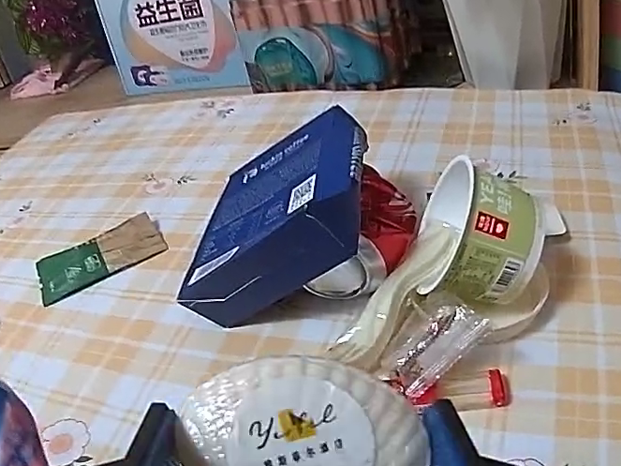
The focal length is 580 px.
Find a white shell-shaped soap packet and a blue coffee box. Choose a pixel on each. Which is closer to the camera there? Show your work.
White shell-shaped soap packet: pixel (298, 445), depth ≈ 11.0 cm
Blue coffee box: pixel (292, 238), depth ≈ 32.6 cm
Depths: 11.0 < 32.6
Closer: white shell-shaped soap packet
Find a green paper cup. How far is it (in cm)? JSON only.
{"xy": [495, 221], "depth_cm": 30.5}
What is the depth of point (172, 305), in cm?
41.9
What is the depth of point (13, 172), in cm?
69.6
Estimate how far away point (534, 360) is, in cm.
31.7
